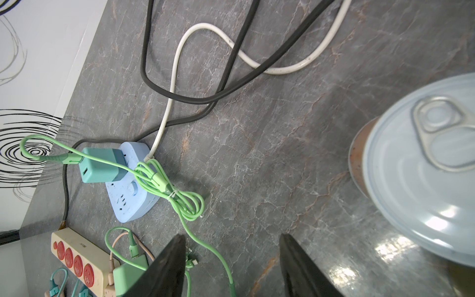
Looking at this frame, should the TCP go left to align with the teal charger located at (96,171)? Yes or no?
Yes

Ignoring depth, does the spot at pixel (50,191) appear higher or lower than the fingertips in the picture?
Higher

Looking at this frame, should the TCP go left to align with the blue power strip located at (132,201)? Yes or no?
Yes

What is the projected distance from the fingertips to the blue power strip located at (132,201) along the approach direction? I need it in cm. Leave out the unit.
11.8

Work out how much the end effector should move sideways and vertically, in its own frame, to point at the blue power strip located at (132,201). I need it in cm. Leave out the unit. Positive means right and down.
[-14.5, 8.4]

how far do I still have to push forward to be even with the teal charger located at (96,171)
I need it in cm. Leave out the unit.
11.3

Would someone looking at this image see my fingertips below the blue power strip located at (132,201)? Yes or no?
Yes

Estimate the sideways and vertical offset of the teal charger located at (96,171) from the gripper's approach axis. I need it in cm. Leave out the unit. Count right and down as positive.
[-17.4, 3.2]

